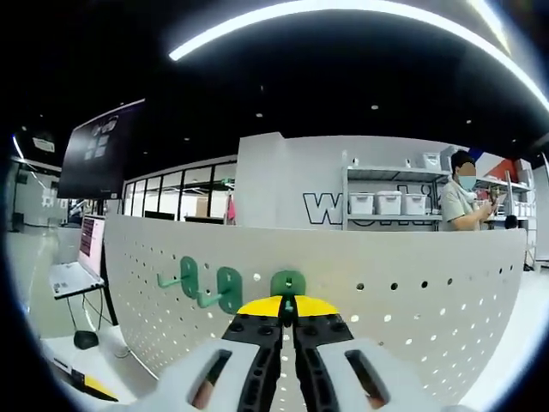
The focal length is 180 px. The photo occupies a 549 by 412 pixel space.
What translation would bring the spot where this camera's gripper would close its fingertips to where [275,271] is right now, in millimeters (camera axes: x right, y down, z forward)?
(-18, -9, 3)

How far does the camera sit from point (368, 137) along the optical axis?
2475mm

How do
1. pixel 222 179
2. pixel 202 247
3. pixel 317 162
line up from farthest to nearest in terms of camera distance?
pixel 222 179, pixel 317 162, pixel 202 247

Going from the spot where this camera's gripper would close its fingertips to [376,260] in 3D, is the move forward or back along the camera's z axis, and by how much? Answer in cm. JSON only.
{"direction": "back", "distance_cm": 1.8}

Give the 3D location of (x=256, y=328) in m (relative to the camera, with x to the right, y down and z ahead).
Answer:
(-0.012, 0.052, 0.067)

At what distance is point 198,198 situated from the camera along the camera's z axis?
3.759 metres

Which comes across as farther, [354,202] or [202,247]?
[354,202]

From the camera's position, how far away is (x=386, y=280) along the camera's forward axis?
0.106 meters

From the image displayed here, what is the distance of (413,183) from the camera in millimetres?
2170

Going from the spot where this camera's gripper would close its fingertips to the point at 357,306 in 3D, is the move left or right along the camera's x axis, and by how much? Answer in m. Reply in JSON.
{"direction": "right", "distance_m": 0.041}

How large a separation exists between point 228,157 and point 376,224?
10.018 ft

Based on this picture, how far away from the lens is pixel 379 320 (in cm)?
10.3

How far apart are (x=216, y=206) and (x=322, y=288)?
3.748 metres

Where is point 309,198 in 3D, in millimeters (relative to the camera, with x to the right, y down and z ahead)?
(359, -171, 2650)

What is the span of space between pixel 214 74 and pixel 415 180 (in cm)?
311.7

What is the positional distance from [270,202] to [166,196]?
10.480 ft

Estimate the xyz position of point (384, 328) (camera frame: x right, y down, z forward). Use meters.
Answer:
(0.076, 0.090, 0.101)

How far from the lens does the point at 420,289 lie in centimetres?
9.6

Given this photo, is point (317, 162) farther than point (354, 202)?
Yes

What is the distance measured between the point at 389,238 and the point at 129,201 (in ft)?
22.406

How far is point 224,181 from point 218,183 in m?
0.240

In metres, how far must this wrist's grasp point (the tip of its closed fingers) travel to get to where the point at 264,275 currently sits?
0.028

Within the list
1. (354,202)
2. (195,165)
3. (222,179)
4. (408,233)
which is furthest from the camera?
(195,165)

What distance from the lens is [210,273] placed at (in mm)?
148

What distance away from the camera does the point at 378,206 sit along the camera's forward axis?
72.79 inches

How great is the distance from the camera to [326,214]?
2.553 metres
